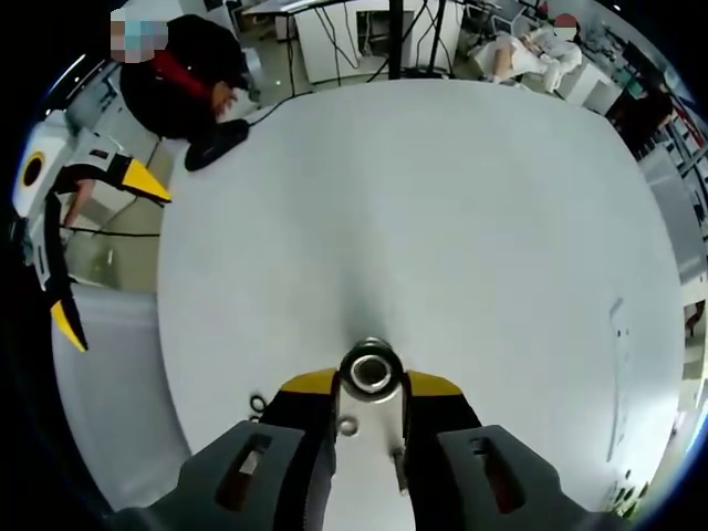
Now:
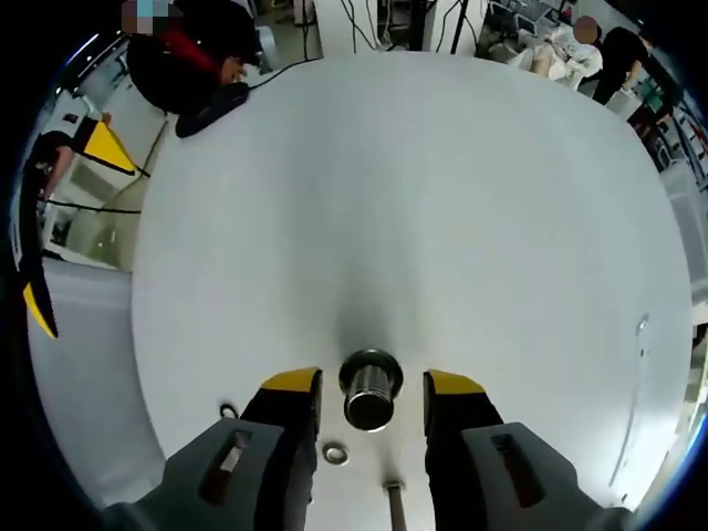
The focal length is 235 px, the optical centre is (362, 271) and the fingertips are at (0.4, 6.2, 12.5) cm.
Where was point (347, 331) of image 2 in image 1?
[348, 331]
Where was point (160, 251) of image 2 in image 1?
[182, 273]
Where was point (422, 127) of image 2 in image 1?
[402, 156]
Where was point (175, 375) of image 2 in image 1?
[204, 378]
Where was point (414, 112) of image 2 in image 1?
[395, 141]
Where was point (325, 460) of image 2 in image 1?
[340, 433]
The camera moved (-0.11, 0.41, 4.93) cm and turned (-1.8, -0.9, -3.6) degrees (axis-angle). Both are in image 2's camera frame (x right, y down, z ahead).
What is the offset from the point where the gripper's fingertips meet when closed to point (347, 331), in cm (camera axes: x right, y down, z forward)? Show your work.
In image 1: (348, 331)
Lens distortion: too large to triangulate
Estimated depth ≈ 14.9 cm
Right of the camera = (x - centre x) * depth / focal length = (347 - 362) * 14.9 / 235 = -1.0 cm
Down from the camera = (y - centre y) * depth / focal length = (331 - 271) * 14.9 / 235 = 3.8 cm
From the fingertips = (right, down, depth) - fingertips = (-1.0, 3.8, 14.9) - (0.4, 6.2, 12.5) = (-1.4, -2.4, 2.4) cm
Between the fingers? no
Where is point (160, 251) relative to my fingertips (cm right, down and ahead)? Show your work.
In image 1: (182, 273)
Lens distortion: too large to triangulate
Estimated depth ≈ 17.2 cm
Right of the camera ≈ -20.3 cm
Down from the camera ≈ -2.0 cm
From the fingertips = (right, down, depth) - fingertips = (-20.3, -2.0, 17.2) - (0.4, 6.2, 12.5) = (-20.7, -8.2, 4.7) cm
Between the fingers? no
